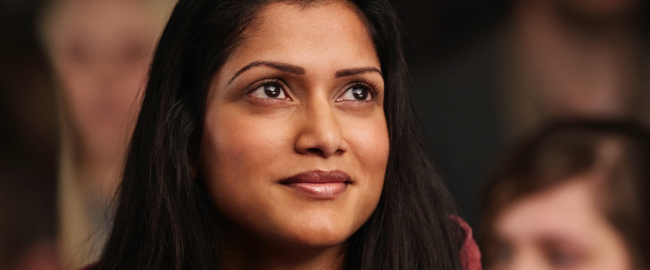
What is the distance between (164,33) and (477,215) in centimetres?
312

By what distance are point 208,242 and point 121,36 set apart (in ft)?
11.1

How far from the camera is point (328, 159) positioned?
2590 millimetres

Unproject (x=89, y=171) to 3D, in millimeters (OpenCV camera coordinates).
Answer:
(-862, 134, 6080)

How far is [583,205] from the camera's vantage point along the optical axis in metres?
5.77

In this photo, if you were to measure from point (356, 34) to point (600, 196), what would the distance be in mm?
3164

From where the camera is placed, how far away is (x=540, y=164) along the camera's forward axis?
591 cm

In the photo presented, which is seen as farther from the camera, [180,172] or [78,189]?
[78,189]

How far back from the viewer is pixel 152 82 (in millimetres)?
2960

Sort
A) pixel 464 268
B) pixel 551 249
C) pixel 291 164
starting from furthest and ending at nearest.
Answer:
pixel 551 249 → pixel 464 268 → pixel 291 164

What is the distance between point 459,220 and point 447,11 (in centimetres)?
292

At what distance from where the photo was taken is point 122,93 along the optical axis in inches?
241

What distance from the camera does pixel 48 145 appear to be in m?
6.03

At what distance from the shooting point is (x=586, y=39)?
237 inches

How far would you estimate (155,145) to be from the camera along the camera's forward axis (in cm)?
282

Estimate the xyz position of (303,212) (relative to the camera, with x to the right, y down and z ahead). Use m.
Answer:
(-0.03, 0.12, 2.58)

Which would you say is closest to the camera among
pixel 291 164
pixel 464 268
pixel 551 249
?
pixel 291 164

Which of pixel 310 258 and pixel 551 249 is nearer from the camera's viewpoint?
pixel 310 258

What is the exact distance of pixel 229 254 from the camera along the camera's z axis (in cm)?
291

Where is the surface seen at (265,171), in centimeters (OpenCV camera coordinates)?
(-9, 6, 259)

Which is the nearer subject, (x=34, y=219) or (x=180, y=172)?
(x=180, y=172)

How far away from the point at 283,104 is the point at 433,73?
334cm

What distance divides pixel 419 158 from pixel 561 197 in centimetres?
280
